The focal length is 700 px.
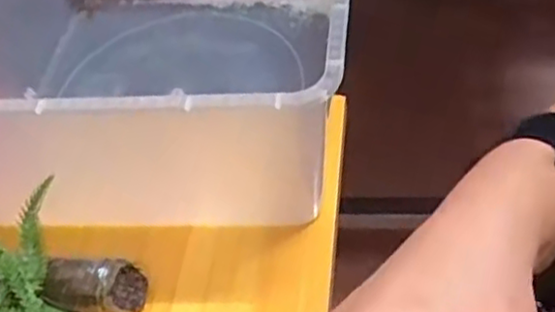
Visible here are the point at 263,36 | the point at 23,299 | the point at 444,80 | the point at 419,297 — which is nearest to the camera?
the point at 419,297

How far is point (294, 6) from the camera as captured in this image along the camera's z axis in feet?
1.991

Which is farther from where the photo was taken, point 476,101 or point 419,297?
point 476,101

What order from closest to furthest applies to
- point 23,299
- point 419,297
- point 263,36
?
point 419,297 < point 23,299 < point 263,36

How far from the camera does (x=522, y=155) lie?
0.248 m

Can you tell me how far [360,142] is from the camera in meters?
1.476

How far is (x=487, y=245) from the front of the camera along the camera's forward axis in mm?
214

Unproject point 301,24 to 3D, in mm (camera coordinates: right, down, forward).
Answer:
(21, -112, 585)

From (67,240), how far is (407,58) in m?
0.861

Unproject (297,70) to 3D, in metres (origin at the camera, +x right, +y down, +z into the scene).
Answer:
(0.016, -0.067, 0.537)

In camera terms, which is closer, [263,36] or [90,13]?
[263,36]

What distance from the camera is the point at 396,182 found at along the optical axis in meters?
1.478

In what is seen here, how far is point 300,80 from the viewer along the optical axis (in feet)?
1.718

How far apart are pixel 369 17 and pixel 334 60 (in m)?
0.832

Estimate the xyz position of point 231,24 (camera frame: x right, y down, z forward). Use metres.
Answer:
(-0.039, -0.113, 0.597)

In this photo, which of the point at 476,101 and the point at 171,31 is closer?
the point at 171,31

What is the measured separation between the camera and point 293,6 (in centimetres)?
60.7

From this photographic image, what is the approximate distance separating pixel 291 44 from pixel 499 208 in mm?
364

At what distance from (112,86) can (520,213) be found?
1.346ft

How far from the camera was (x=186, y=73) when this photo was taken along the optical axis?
564 millimetres

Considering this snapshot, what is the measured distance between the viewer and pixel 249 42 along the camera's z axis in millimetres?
575

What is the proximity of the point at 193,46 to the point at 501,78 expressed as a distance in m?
0.714

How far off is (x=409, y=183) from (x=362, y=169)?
104 mm
